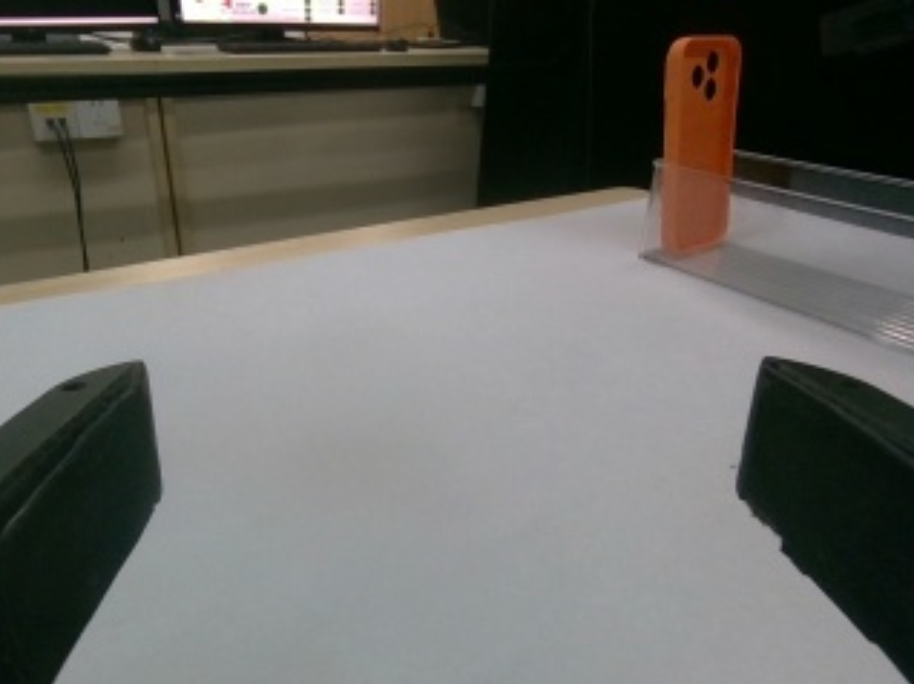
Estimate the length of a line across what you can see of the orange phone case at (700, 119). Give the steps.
Real span ≈ 14.9 cm
Edges: (697, 249), (703, 36)
Span in the image = √((703 − 697)² + (249 − 36)²) = 213 px
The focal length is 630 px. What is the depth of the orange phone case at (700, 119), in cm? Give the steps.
Distance = focal length × real span / span in the image = 630 × 14.9 / 213 = 44.1 cm
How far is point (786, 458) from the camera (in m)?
0.08
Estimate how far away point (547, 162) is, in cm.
159.8
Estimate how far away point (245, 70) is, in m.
1.22
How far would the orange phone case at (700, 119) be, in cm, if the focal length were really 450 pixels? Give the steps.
Distance = focal length × real span / span in the image = 450 × 14.9 / 213 = 31.5 cm
